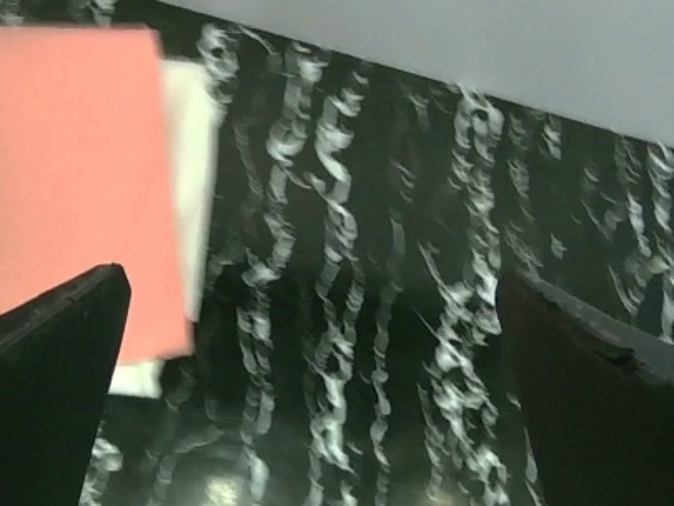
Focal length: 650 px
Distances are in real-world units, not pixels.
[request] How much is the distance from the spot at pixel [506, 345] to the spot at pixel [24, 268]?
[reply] Just about 36.9 cm.
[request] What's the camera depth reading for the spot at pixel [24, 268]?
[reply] It's roughly 37.4 cm from the lens.
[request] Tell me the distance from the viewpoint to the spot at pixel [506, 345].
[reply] It's roughly 54.2 cm from the lens.
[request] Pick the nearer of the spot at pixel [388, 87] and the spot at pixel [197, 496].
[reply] The spot at pixel [197, 496] is in front.
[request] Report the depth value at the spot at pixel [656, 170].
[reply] It's 64.5 cm away.
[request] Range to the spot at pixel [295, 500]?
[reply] That's 45.8 cm.
